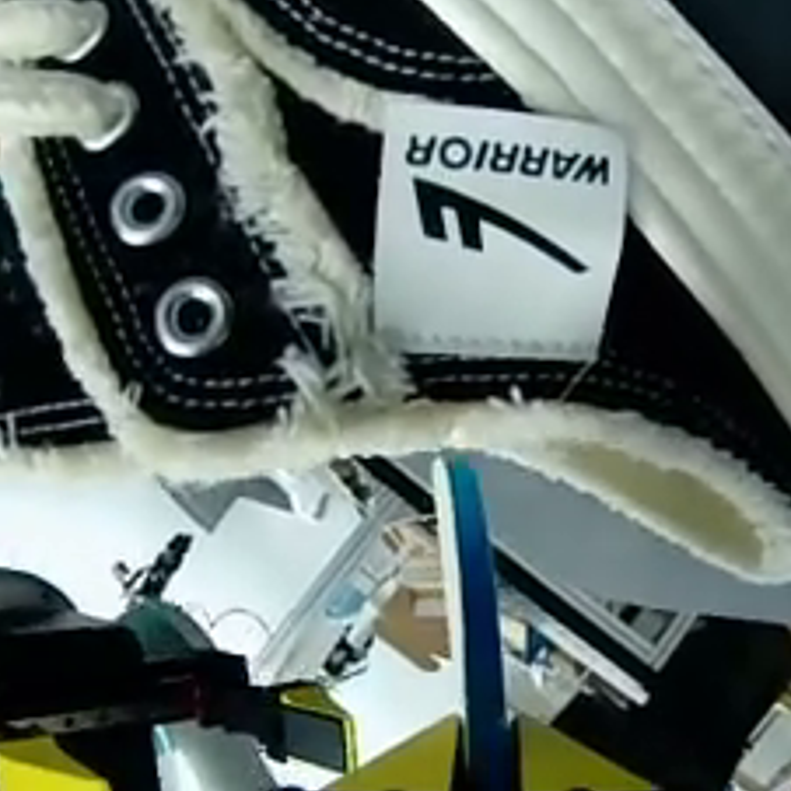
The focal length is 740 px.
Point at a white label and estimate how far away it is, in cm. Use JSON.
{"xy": [502, 201], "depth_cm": 9.8}
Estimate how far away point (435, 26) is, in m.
0.094
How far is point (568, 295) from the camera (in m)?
0.104
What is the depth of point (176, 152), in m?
0.095
